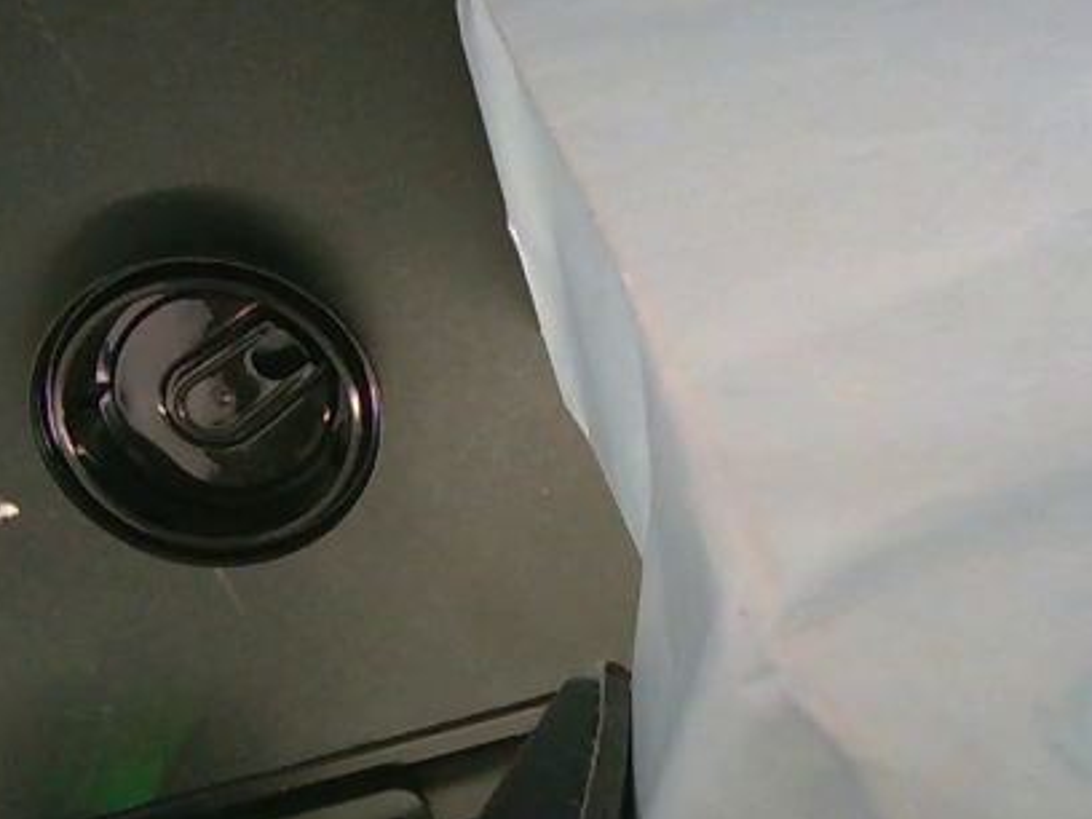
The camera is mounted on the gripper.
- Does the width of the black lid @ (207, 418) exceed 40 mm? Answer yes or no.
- yes
